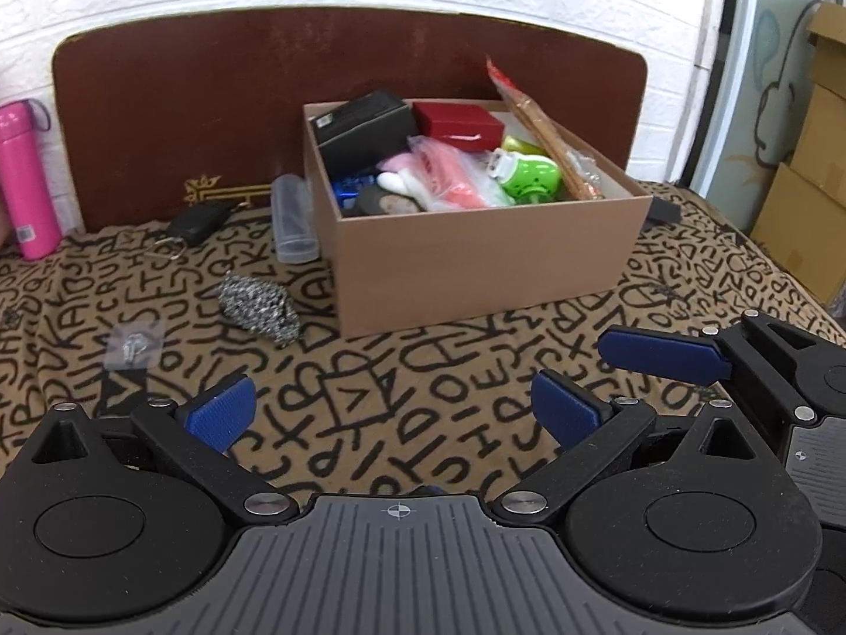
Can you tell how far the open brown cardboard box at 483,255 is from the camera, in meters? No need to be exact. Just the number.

0.35

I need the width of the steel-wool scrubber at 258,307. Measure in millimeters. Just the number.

46

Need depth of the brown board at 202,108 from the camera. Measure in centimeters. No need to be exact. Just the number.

46

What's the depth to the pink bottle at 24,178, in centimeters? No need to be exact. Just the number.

38

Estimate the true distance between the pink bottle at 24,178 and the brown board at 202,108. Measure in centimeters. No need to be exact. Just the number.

25

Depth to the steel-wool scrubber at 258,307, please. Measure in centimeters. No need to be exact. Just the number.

34

